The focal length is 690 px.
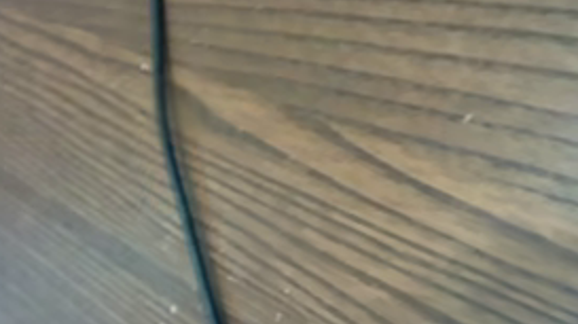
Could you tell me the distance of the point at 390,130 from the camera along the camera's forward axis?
7.31 inches

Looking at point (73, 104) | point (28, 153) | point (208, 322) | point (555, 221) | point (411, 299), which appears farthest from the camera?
point (28, 153)

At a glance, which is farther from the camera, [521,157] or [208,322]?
[208,322]

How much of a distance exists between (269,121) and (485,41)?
7.8cm

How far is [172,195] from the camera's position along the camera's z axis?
254 millimetres

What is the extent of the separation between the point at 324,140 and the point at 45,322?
0.183 metres

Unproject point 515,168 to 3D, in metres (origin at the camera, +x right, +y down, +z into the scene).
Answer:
(0.055, 0.001, 0.160)

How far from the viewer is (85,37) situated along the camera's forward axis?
0.944 ft

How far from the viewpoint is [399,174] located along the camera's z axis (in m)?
0.184

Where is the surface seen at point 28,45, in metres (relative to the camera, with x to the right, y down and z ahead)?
(-0.109, -0.050, 0.319)

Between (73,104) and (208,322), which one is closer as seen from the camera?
(208,322)

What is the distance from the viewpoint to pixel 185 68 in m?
0.246

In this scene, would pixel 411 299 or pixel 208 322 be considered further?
pixel 208 322

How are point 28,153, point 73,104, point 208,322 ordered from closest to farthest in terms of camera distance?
point 208,322 → point 73,104 → point 28,153

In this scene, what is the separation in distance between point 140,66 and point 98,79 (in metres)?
0.028

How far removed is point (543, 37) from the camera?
15.3 centimetres

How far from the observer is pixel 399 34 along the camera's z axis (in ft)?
0.598

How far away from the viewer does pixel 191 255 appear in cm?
24.7

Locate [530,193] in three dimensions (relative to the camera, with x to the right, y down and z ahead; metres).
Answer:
(0.058, 0.008, 0.157)

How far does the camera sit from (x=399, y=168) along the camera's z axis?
0.184 metres

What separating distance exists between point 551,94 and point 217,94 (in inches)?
4.61

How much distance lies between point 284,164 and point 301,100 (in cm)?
2.1

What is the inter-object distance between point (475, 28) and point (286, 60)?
0.065 meters
